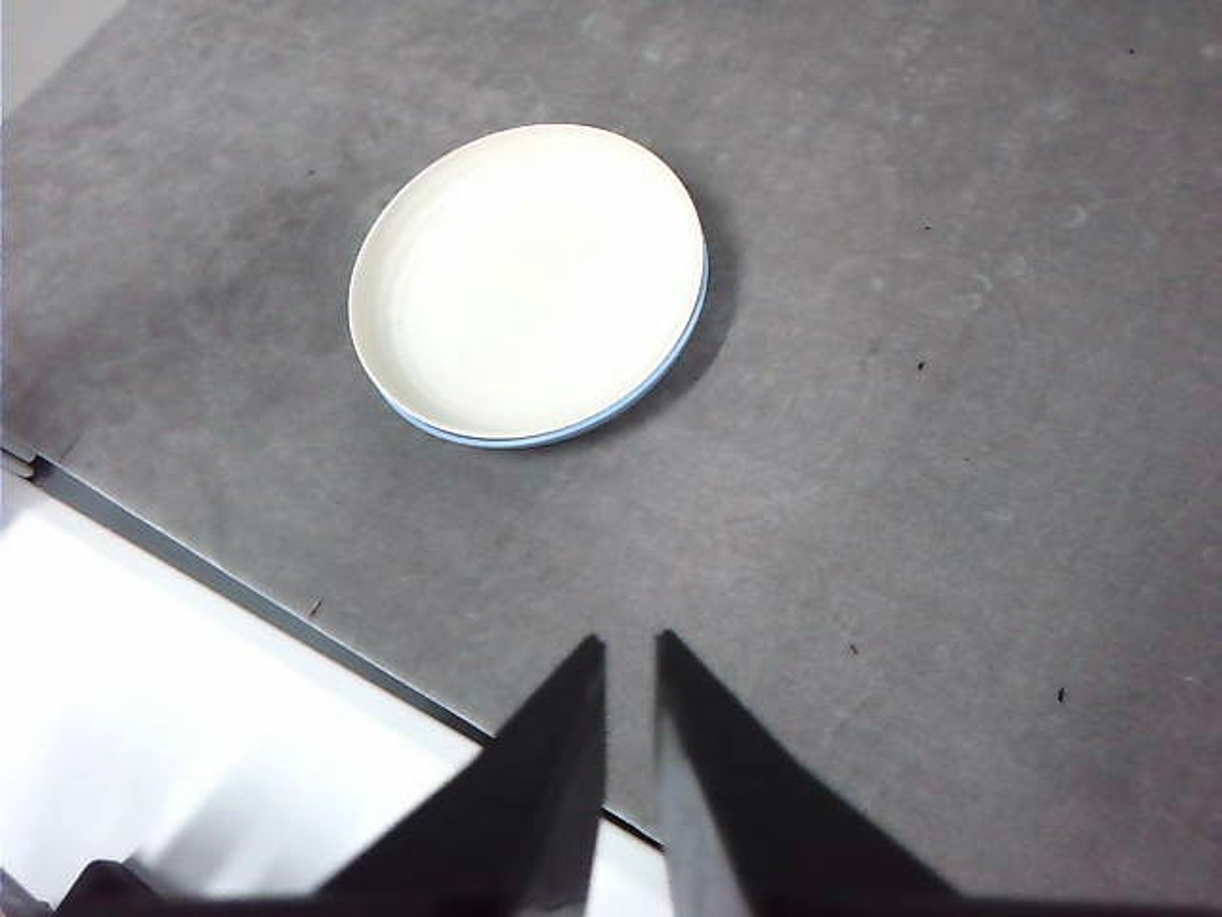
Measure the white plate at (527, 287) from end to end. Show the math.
True size ≈ 20.0 cm
Edges: (365, 368), (692, 204)
Size in the image = √((692 − 365)² + (368 − 204)²) = 366 px
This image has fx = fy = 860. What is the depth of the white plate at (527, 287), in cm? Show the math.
Depth = focal length × true size / size in the image = 860 × 20.0 / 366 = 47.0 cm
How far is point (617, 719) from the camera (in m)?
0.385
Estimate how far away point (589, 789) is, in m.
0.101
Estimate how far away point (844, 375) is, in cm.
43.9
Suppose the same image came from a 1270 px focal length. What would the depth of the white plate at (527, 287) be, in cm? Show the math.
Depth = focal length × true size / size in the image = 1270 × 20.0 / 366 = 69.4 cm
